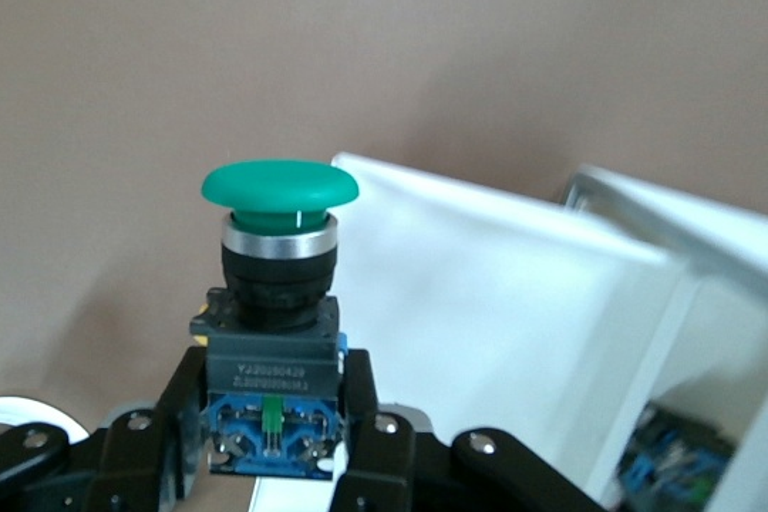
The longest visible dimension of the green-capped button at <276, 196> is 3.8 centimetres.
